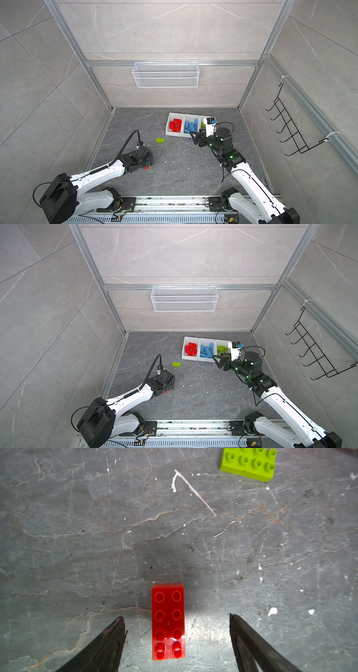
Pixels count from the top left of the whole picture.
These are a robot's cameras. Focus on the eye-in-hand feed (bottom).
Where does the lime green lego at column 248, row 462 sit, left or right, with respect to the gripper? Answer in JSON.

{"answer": "right"}

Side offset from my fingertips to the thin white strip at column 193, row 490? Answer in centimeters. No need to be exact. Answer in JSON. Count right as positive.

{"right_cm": 2}

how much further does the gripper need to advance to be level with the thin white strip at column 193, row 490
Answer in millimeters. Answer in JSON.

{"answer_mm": 103}

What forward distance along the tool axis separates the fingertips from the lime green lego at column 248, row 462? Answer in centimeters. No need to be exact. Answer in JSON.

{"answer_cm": 11}

